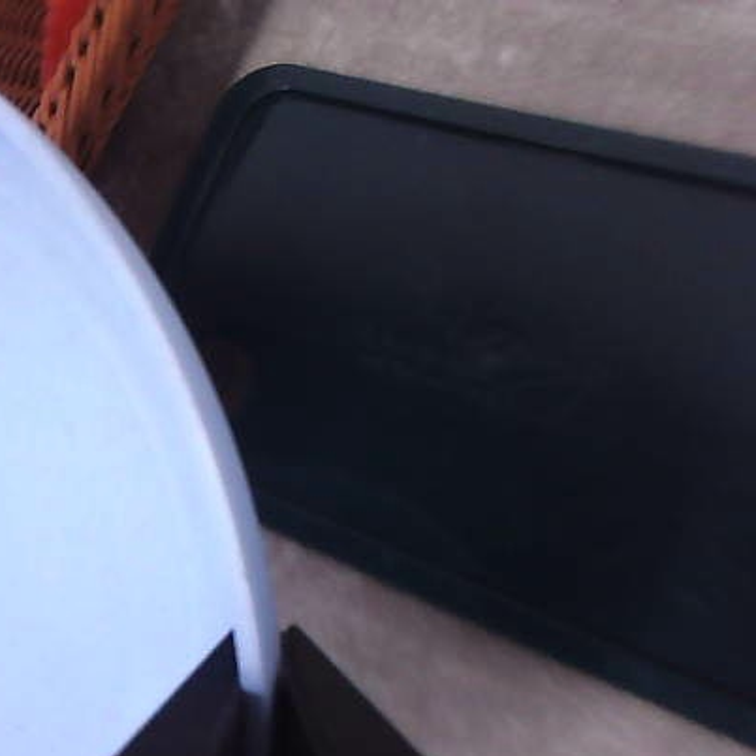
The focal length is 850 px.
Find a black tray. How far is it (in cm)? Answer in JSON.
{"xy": [529, 356], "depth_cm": 27.7}
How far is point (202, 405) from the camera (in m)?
0.098
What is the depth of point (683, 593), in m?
0.244
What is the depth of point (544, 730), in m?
0.250
